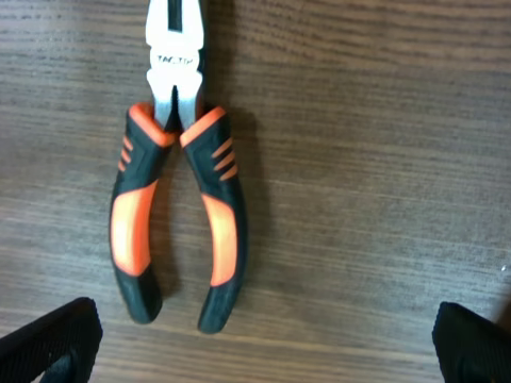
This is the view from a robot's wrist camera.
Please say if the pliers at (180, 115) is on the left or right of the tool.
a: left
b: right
a
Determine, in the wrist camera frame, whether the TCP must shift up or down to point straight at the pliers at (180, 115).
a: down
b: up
b
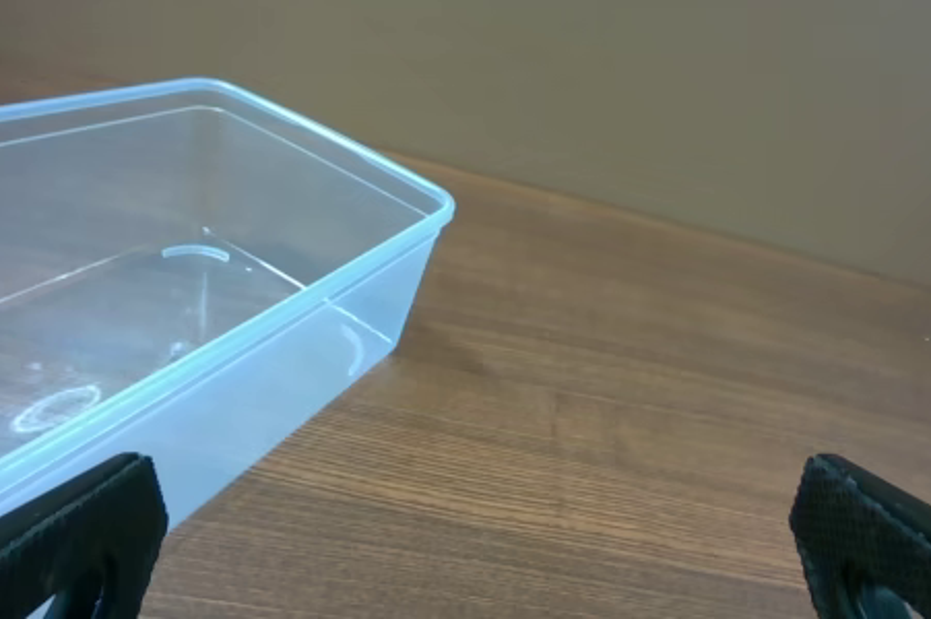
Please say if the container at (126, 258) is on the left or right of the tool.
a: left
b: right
a
